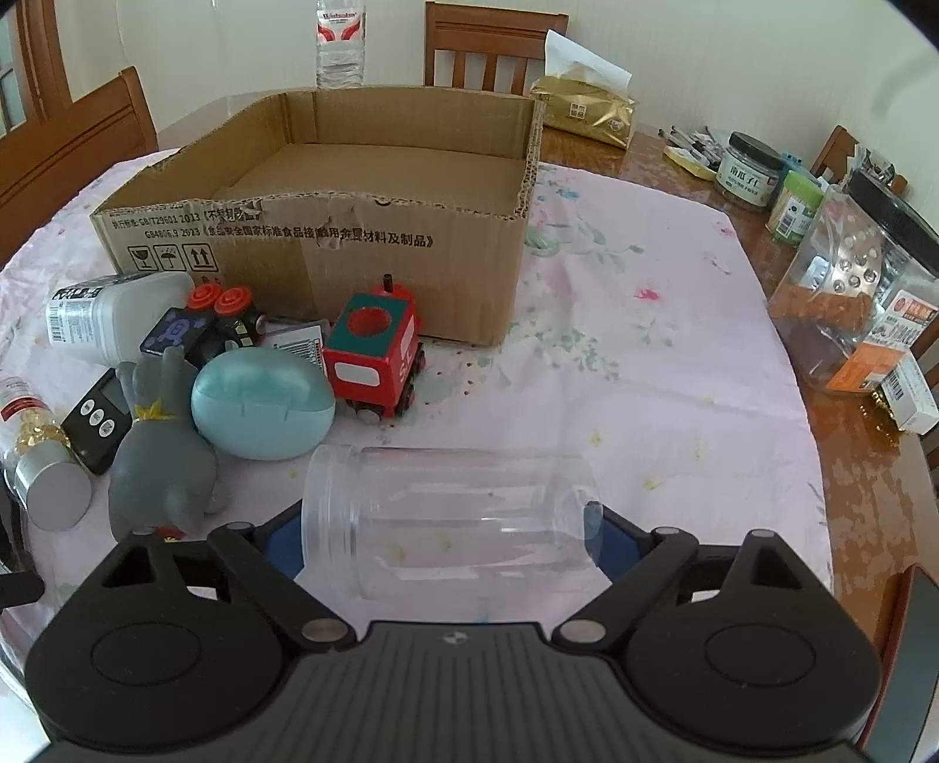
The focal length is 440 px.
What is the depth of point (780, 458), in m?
0.189
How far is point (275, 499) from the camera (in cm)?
16.8
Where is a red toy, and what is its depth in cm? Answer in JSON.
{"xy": [373, 353], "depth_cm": 15.4}
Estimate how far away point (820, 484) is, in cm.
18.0
